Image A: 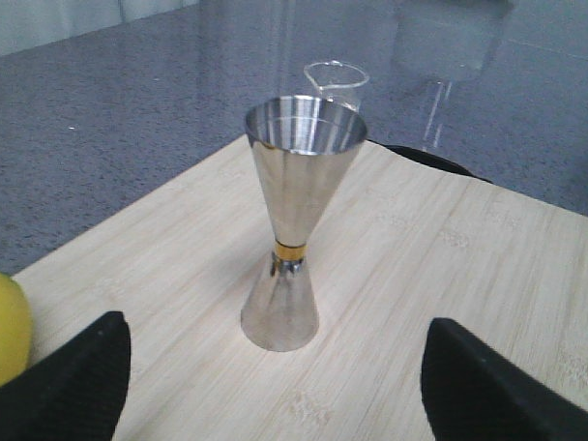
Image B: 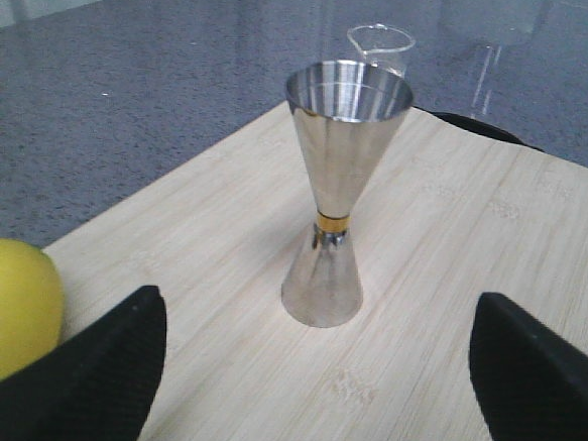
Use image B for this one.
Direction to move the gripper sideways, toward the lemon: left.
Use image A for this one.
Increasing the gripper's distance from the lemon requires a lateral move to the right.
